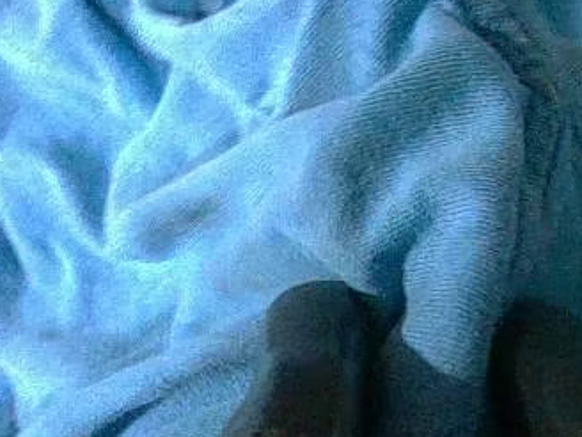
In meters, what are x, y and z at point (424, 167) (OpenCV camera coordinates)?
(0.017, -0.006, 0.089)

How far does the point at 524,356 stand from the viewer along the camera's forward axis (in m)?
0.072

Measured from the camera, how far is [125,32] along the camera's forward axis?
145 millimetres

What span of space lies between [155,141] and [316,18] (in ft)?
0.138

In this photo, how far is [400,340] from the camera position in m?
0.082

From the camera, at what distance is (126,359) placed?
0.129 metres

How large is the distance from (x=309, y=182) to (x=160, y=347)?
47mm

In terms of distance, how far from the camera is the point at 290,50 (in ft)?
0.358

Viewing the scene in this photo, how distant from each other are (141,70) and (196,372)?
0.060 m

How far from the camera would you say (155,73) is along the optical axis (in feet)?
0.457

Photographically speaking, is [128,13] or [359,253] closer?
[359,253]

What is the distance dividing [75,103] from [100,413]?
0.202 ft

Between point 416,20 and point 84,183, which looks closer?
point 416,20

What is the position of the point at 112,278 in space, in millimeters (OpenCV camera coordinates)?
(-33, 11, 140)

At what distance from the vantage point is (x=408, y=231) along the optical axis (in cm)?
8.8

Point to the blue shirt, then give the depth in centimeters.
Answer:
[336, 185], 9.4 centimeters

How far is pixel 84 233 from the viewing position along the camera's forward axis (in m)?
0.143

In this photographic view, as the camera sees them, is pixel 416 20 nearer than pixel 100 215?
Yes
